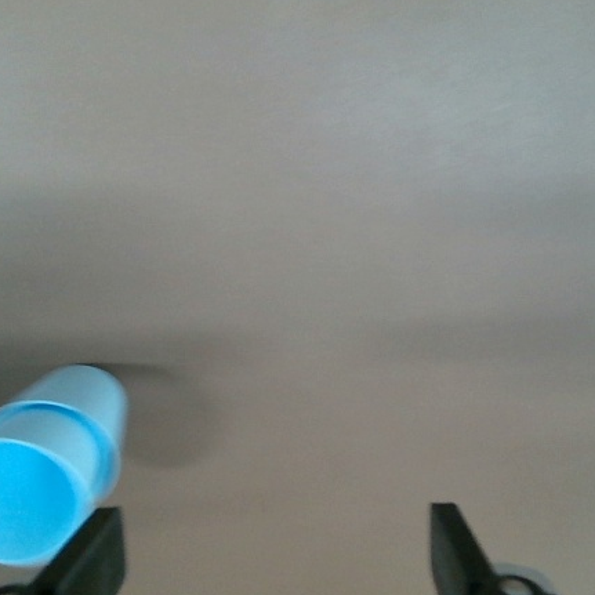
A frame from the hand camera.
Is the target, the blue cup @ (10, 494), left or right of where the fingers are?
For the blue cup @ (10, 494), it's left.

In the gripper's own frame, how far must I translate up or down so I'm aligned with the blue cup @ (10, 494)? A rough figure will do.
The gripper should go 5 cm down.

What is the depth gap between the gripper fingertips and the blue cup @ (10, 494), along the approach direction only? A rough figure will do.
11 cm in the pointing direction.

